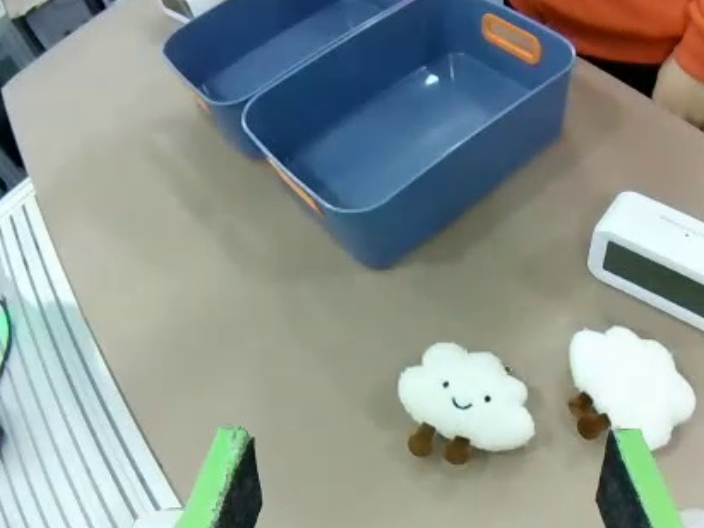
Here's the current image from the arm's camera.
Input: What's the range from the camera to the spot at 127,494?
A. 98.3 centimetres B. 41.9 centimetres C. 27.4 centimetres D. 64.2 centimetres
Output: D.
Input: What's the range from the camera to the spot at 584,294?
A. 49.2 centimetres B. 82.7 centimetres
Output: A.
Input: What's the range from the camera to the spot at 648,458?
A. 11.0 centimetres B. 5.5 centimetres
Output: A.
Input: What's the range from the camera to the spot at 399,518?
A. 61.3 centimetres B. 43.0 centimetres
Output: B.
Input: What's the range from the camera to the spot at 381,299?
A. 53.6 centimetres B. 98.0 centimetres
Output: A.
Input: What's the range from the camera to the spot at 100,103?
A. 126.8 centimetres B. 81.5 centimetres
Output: B.
